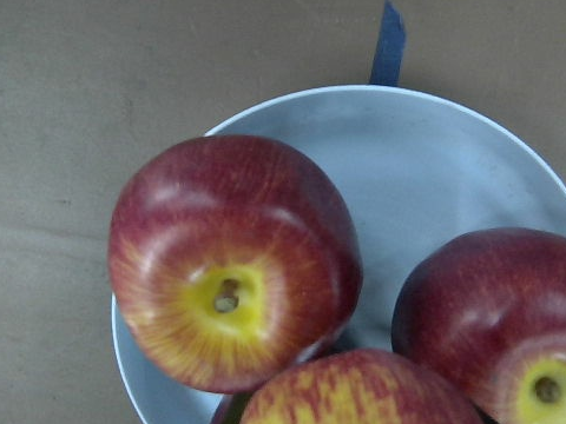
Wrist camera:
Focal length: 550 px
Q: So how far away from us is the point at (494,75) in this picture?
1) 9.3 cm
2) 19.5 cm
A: 2)
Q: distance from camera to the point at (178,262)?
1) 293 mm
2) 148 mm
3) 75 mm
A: 2)
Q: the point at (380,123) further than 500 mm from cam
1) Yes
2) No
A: 2)
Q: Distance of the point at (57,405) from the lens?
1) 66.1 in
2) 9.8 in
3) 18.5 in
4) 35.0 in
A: 2)
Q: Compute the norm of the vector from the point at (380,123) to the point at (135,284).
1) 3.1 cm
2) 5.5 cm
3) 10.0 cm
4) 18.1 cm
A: 3)
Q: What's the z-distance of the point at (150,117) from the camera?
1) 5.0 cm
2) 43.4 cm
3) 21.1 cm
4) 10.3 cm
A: 3)
